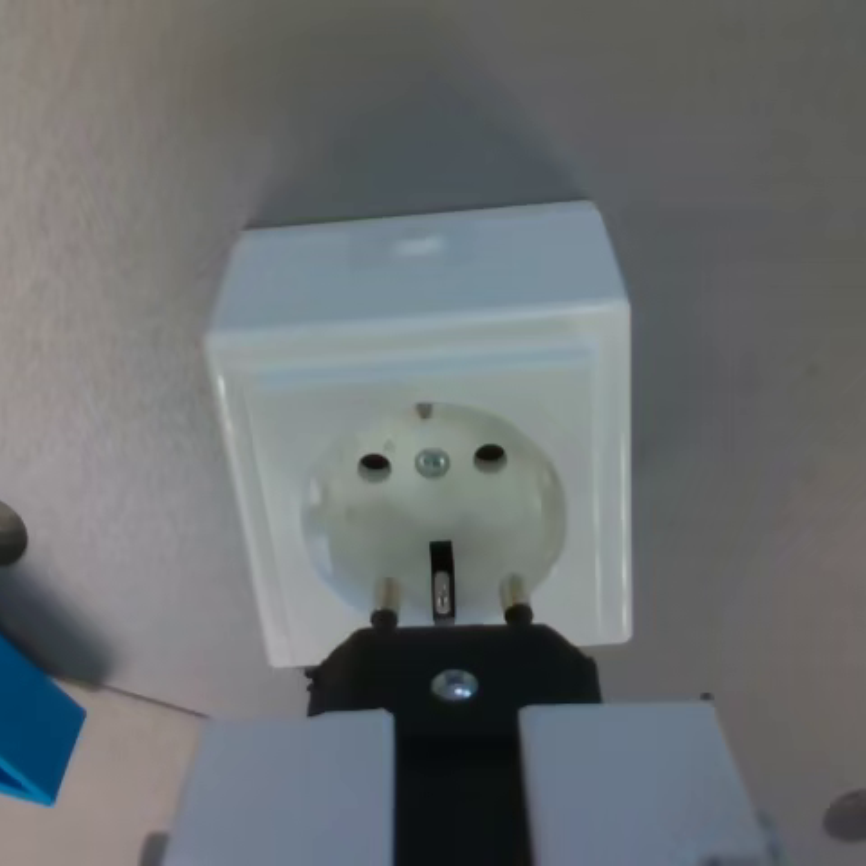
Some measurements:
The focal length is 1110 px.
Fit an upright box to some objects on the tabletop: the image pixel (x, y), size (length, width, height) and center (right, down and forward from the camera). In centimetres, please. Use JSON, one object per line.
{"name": "white power socket", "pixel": [386, 390], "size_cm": [5.8, 5.8, 5.0], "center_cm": [0.0, -0.2, 18.5]}

